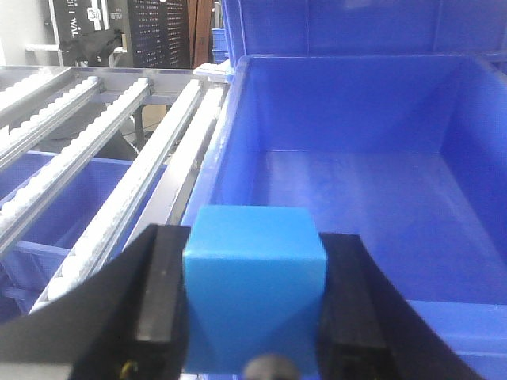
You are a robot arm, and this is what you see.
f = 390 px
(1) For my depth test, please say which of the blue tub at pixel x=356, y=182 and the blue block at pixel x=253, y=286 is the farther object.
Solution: The blue tub
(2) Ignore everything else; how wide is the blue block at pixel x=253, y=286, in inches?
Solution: 1.2 in
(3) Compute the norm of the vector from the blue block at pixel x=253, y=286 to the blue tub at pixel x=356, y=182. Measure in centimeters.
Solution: 53.4 cm
